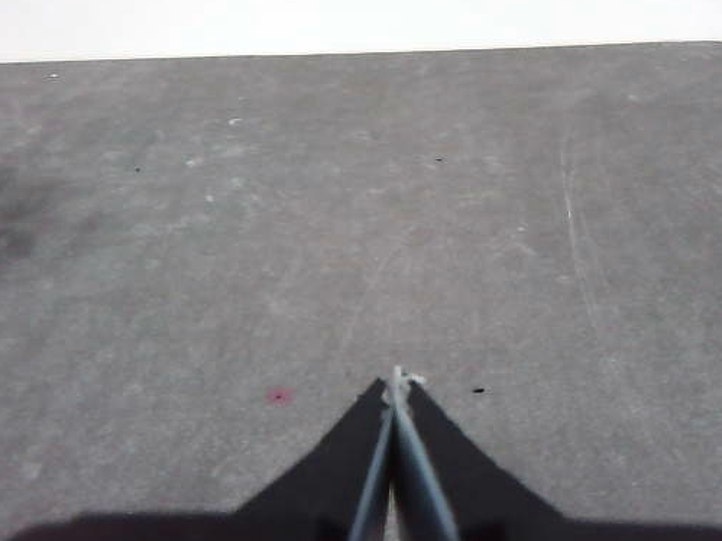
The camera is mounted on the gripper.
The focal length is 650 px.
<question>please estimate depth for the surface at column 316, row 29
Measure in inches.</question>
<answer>28 in</answer>
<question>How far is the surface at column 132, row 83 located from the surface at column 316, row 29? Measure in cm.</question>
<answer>20 cm</answer>
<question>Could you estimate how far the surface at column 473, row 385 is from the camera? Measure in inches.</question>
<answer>12 in</answer>
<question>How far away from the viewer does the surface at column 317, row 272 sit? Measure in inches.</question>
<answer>15 in</answer>
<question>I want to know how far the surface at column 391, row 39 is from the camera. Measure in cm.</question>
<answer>72 cm</answer>
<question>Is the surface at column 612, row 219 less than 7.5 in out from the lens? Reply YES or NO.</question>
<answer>NO</answer>
